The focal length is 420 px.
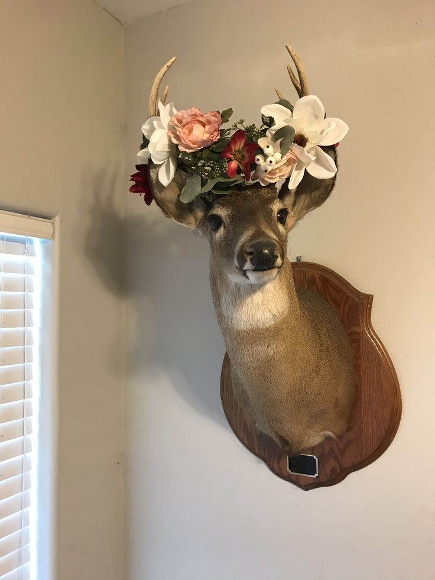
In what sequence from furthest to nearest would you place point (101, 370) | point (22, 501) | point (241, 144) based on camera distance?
point (101, 370), point (22, 501), point (241, 144)

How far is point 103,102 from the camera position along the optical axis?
1551 mm

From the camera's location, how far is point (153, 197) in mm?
1002

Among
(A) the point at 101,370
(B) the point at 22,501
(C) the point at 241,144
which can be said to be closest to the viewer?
(C) the point at 241,144

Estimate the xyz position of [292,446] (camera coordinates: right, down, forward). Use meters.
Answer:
(0.20, 0.42, 1.11)

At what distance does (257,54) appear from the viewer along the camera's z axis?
1415 mm

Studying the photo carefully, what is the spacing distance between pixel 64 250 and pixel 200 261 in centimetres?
46

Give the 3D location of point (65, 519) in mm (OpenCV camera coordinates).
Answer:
(-487, 737, 1336)

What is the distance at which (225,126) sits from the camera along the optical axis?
1.43 metres

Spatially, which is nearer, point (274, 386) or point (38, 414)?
point (274, 386)

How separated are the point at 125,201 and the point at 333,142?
937mm

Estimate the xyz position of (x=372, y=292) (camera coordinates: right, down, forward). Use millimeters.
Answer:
(462, 9, 1241)

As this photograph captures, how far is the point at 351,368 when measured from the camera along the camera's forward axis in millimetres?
1184

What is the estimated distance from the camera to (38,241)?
4.43 feet

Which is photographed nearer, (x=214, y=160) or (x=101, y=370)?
(x=214, y=160)

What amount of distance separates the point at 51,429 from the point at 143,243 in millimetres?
722

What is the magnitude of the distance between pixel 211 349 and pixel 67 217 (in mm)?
660

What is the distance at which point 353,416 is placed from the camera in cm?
119

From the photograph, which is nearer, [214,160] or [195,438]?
[214,160]

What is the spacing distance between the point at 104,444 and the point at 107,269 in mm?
638

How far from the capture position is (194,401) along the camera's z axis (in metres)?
1.47

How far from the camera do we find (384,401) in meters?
1.17

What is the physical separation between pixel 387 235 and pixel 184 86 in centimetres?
91
